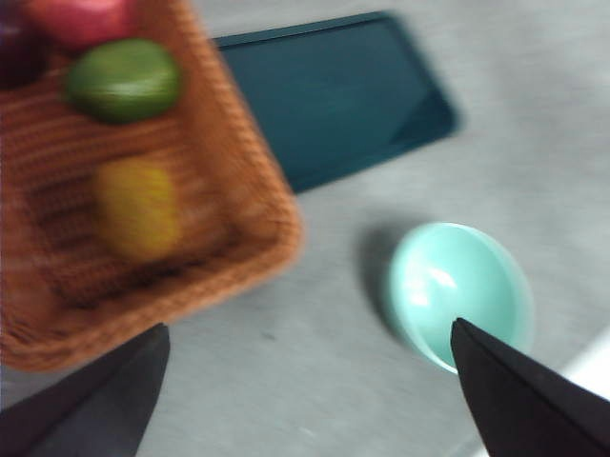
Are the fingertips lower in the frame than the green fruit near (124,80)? Yes.
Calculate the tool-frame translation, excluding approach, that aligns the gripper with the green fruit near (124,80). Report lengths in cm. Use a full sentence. Lining up the fingers on the green fruit near (124,80) means moving them 13.0 cm to the left and 6.2 cm up.
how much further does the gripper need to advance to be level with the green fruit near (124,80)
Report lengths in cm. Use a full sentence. Counting only the direction the gripper points, the green fruit near (124,80) is ahead of the jaw tips by 21.1 cm.
